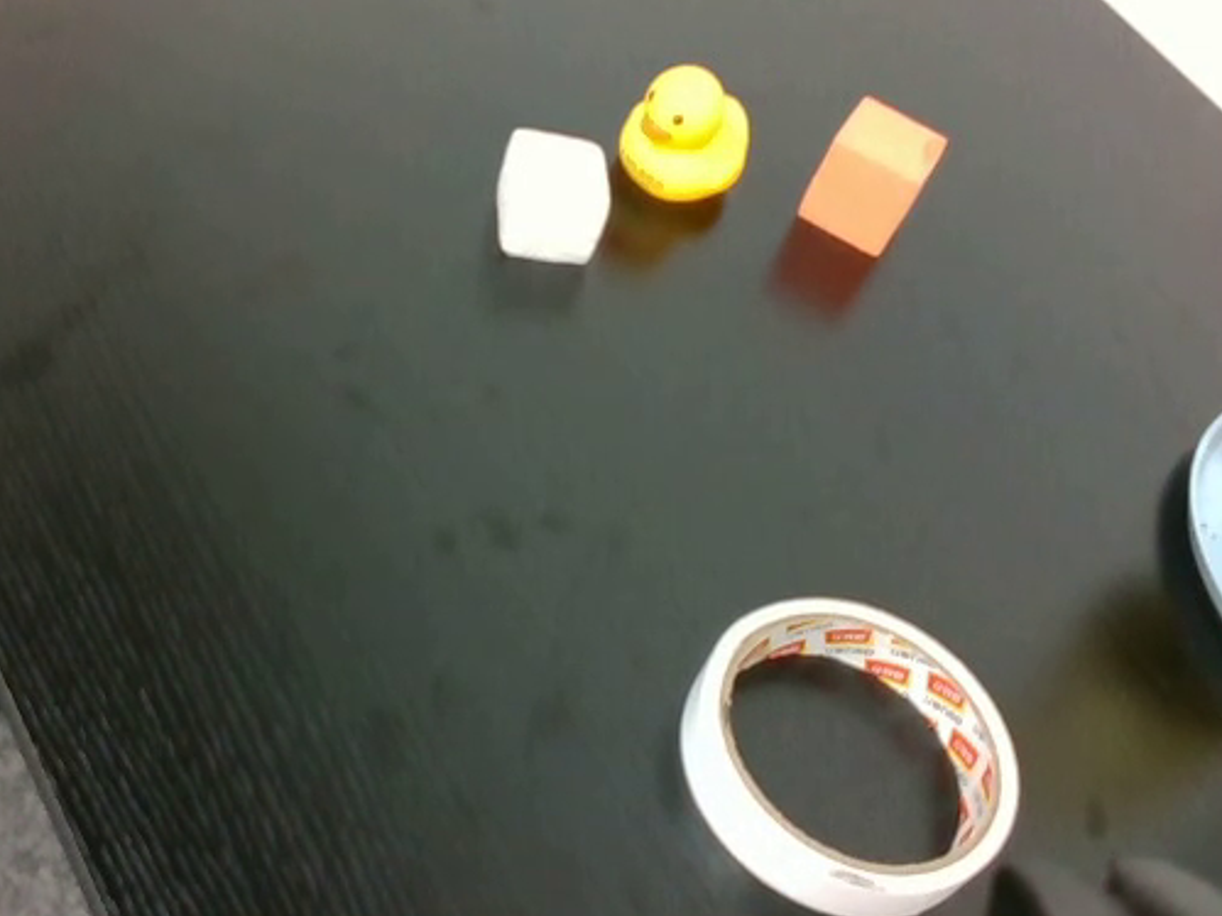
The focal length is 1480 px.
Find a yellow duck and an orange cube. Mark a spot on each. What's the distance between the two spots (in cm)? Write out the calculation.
Yellow duck: pixel (684, 135), depth ≈ 50.1 cm
Orange cube: pixel (875, 172), depth ≈ 51.0 cm
Gap across the image ≈ 6.7 cm
Depth gap = 51.0 - 50.1 = 0.9 cm
Distance = √(gap across the image² + depth gap²) = √(6.7² + 0.9²) = 6.8 cm
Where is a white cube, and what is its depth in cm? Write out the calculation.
Pixel: (552, 187)
Opposite edges: (541, 261), (564, 135)
Apparent span = √((564 - 541)² + (261 - 135)²) = 128 px
True span ≈ 4.1 cm
Distance from the camera = focal length × true span / apparent span = 1480 × 4.1 / 128 = 47.4 cm
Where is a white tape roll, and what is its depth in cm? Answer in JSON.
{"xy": [863, 638], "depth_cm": 41.6}
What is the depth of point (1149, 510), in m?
0.49
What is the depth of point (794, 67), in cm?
58.9
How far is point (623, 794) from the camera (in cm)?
38.3
